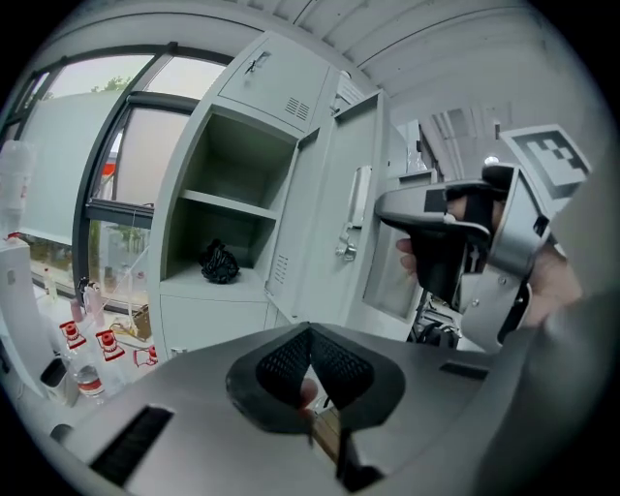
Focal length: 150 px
<question>How far away from the viewer does pixel (365, 339) sit (centimeters)?</question>
<answer>7.9 centimeters.</answer>
<question>Of pixel (405, 185) and pixel (226, 130), is the latter farther from the camera? True or false?</question>
<answer>False.</answer>
<question>Does the camera see pixel (243, 315) from a shorter distance than pixel (289, 151)? True or false?</question>
<answer>True.</answer>
<question>If you measured straight from pixel (243, 315) to pixel (279, 215) with a ruler, what would you get (centimeters)?</question>
<answer>27.4 centimeters.</answer>
